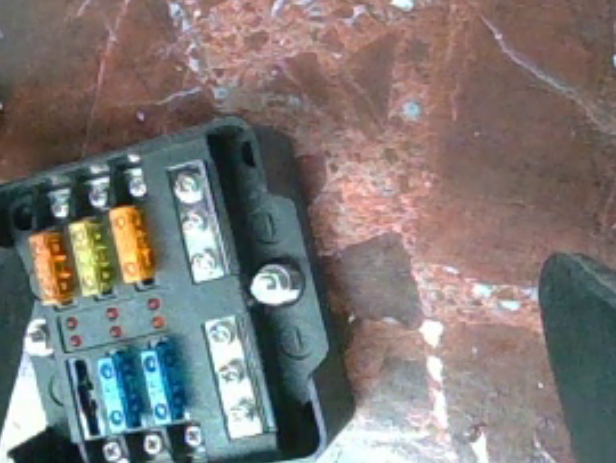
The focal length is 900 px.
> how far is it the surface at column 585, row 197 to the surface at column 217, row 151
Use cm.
9.3 cm
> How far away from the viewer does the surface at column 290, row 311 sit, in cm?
22.9 cm
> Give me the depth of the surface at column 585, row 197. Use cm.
22.4 cm
